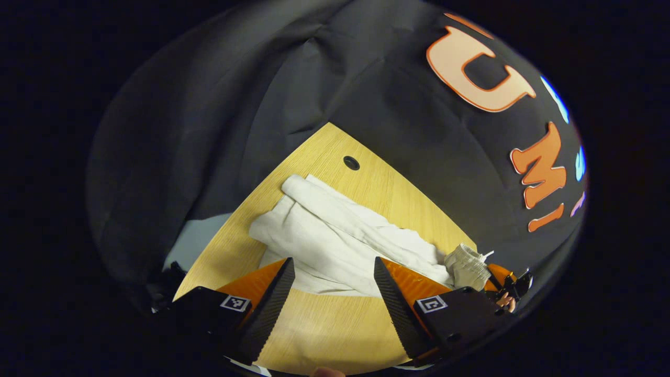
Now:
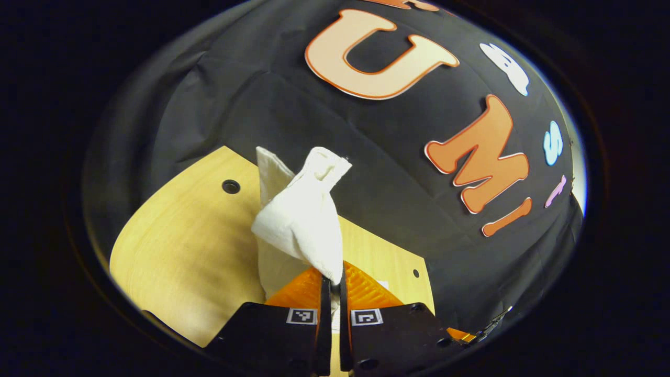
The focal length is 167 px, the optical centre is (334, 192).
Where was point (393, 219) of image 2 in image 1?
[472, 204]
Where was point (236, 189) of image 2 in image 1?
[357, 166]
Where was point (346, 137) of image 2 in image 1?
[461, 134]
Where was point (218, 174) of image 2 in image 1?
[336, 149]
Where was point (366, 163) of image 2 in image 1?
[468, 157]
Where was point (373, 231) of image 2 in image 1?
[453, 213]
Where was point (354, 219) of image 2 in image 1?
[442, 201]
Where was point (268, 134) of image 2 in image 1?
[392, 118]
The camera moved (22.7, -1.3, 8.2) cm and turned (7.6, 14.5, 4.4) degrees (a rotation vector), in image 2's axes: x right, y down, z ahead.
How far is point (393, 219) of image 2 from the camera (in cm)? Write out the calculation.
Match in image 1: (472, 204)
Lens distortion: too large to triangulate
Depth by eye ≈ 57.4 cm
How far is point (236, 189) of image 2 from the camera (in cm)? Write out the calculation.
Match in image 1: (357, 166)
Lens distortion: too large to triangulate
Depth by eye ≈ 44.6 cm
